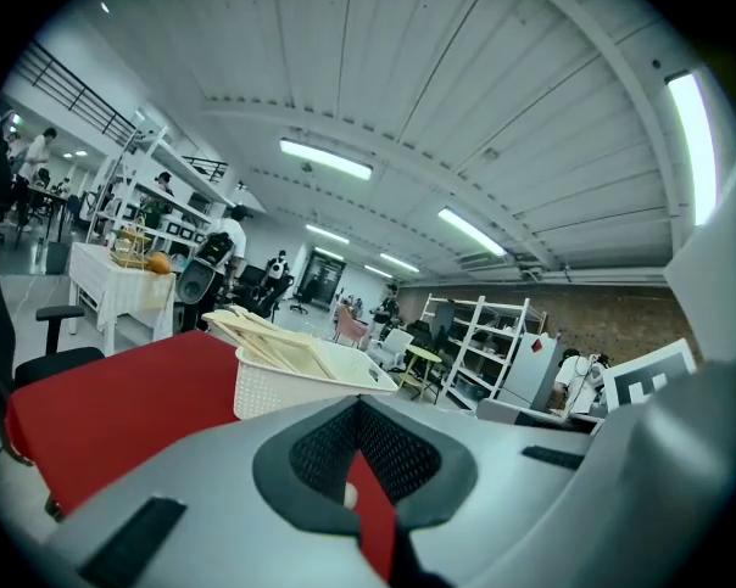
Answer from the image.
- deeper of pixel <343, 174> and pixel <358, 208>: Pixel <358, 208>
- basket (x, y): <291, 385>
